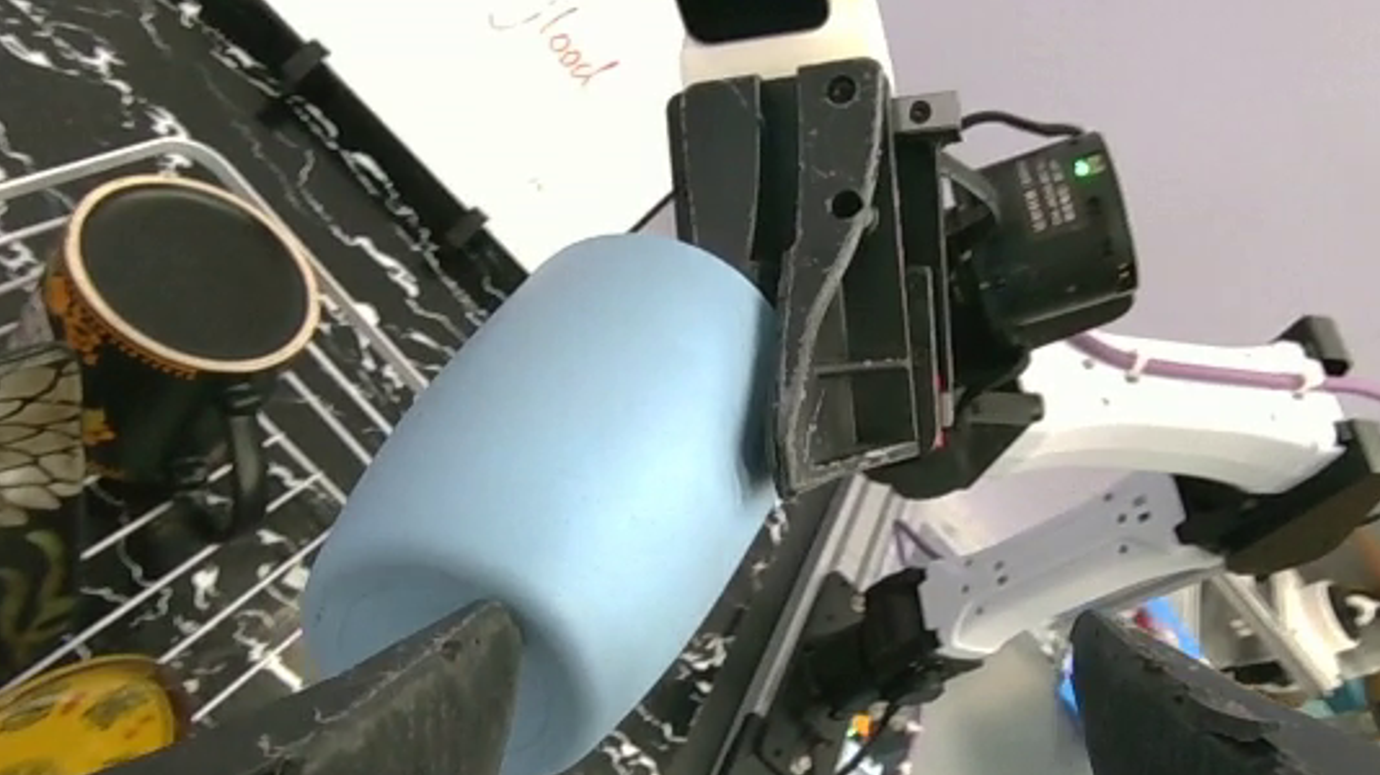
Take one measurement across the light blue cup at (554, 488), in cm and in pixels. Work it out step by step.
Actual size ≈ 6.5 cm
Edge pixels: (418, 397), (717, 597)
Size in the image = √((717 - 418)² + (597 - 397)²) = 360 px
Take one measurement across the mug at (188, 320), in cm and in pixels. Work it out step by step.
Actual size ≈ 14.9 cm
Edge pixels: (109, 480), (247, 205)
Size in the image = √((247 - 109)² + (480 - 205)²) = 308 px
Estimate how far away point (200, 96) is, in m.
0.636
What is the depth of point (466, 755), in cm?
12.3
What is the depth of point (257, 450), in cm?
45.9
